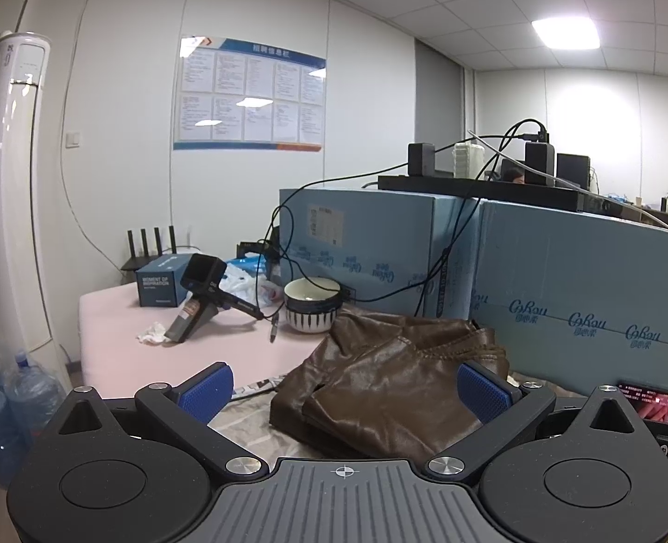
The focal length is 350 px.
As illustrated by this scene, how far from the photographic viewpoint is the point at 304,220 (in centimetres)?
75.8

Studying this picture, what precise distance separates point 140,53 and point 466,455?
2223 millimetres

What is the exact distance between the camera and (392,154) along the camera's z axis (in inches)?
116.14

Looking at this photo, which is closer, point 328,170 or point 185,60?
point 185,60

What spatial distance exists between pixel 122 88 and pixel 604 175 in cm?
408.2

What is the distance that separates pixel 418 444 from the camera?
0.27m

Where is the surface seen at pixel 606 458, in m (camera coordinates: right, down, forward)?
(0.053, 0.037, 0.045)

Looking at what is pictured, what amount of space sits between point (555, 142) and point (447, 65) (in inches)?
57.82

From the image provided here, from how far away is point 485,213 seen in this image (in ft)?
1.38

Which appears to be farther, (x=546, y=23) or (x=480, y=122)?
(x=480, y=122)

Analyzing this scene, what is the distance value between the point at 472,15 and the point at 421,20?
0.47 m

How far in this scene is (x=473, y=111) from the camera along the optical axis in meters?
3.58

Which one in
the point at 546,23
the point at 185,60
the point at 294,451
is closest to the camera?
the point at 294,451

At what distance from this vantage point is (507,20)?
6.806 ft

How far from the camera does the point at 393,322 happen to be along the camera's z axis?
1.540 ft

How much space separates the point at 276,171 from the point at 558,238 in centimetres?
210.8

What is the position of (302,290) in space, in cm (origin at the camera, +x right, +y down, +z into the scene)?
(-6.3, 3.7, 68.0)

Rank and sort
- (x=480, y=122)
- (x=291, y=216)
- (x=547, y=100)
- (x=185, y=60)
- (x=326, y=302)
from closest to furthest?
(x=326, y=302), (x=291, y=216), (x=185, y=60), (x=547, y=100), (x=480, y=122)

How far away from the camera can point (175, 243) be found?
1867 millimetres

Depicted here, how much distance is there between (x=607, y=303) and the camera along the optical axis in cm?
33.1

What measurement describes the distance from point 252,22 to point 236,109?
66.6cm

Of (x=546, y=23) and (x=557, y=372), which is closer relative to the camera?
(x=557, y=372)

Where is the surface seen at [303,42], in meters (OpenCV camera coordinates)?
(-0.239, -1.672, 2.124)
